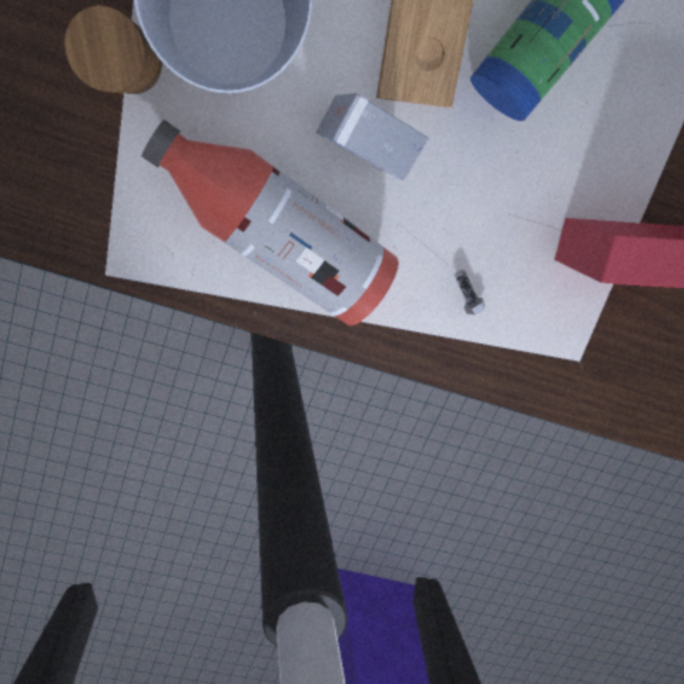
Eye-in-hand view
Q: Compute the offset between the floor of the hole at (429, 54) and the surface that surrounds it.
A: 0.3 centimetres
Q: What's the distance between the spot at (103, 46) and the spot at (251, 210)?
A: 12.8 centimetres
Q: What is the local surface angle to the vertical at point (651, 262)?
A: 90 degrees
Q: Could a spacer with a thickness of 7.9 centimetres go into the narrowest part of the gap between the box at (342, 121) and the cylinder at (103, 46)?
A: yep
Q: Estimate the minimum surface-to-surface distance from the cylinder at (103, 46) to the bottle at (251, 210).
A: 2.3 centimetres
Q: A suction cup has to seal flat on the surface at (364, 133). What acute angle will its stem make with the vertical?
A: 0 degrees
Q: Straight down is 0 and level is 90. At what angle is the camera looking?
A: 24 degrees
